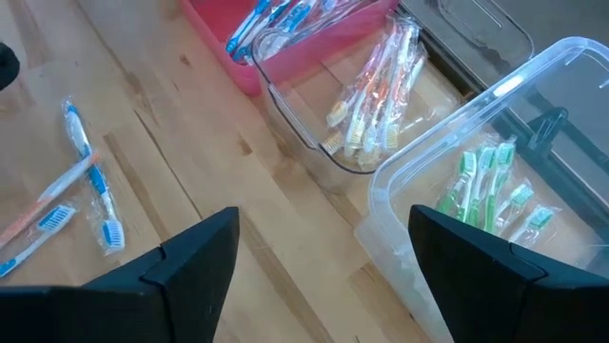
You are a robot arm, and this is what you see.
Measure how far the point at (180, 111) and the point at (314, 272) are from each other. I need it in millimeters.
Roughly 240 millimeters.
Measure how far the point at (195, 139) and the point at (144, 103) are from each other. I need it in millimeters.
Roughly 80 millimeters.
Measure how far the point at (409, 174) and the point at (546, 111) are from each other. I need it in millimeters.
Roughly 258 millimeters.
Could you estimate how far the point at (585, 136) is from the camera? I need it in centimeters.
Roughly 31.4 centimeters.
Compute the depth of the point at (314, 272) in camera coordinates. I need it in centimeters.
Roughly 31.7 centimeters.
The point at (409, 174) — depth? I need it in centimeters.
Roughly 21.8 centimeters.
